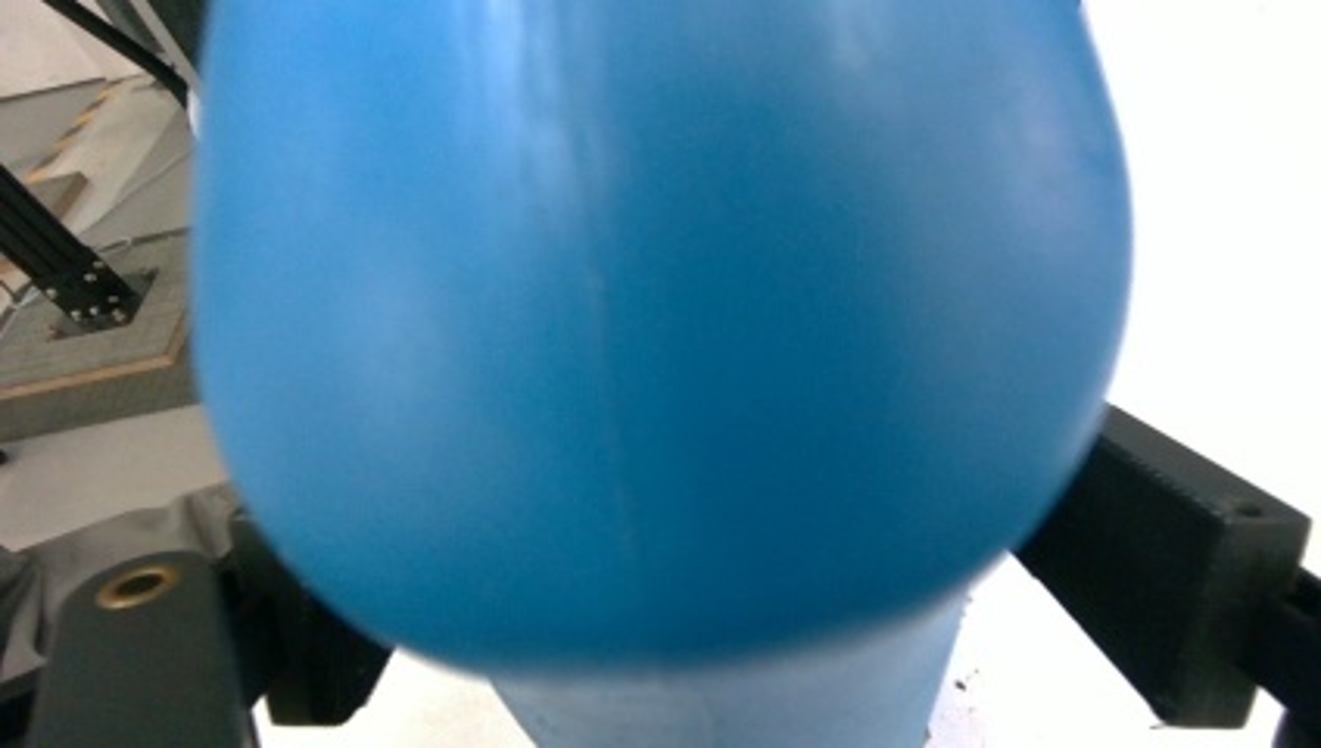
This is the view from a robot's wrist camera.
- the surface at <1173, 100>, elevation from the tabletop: 0cm
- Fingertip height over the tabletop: 9cm
